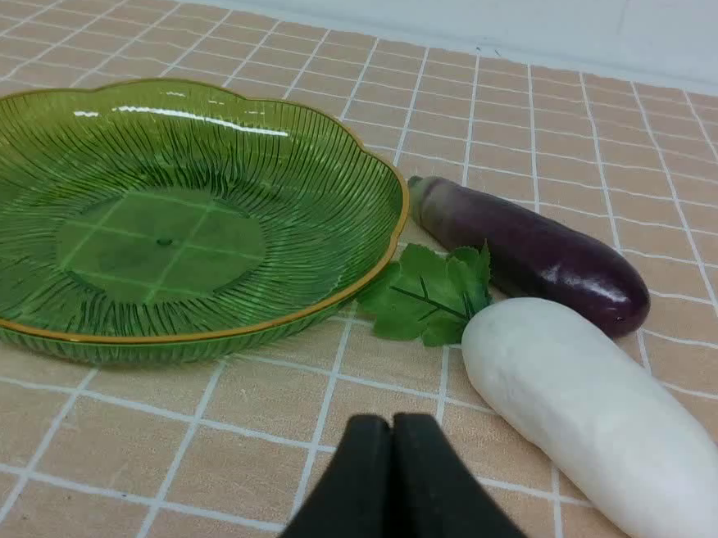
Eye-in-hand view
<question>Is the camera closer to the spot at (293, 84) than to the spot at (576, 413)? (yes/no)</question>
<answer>No.</answer>
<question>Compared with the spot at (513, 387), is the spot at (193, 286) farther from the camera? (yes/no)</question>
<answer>Yes.</answer>
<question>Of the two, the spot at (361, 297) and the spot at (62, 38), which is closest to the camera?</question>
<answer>The spot at (361, 297).</answer>
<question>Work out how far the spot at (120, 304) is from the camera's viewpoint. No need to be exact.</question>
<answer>Approximately 351mm.</answer>
